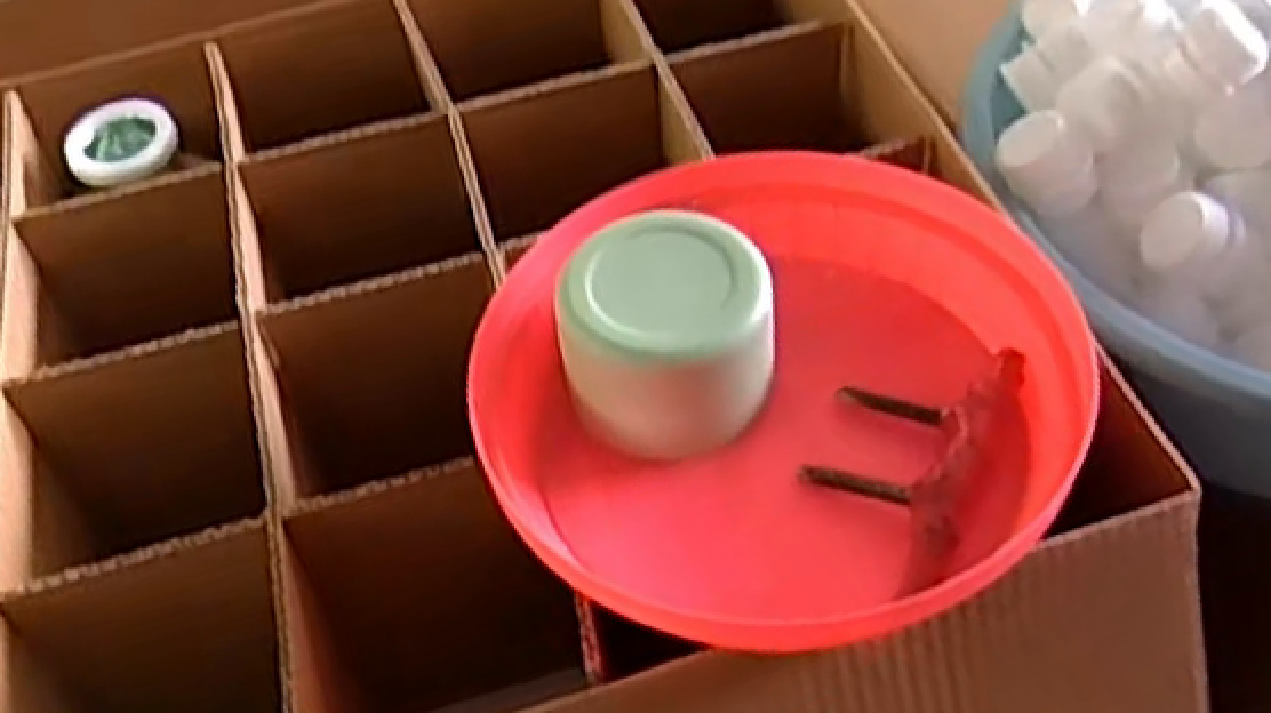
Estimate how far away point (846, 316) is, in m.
0.49
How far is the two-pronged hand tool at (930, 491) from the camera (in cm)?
52.2
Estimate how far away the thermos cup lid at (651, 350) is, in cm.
53.1
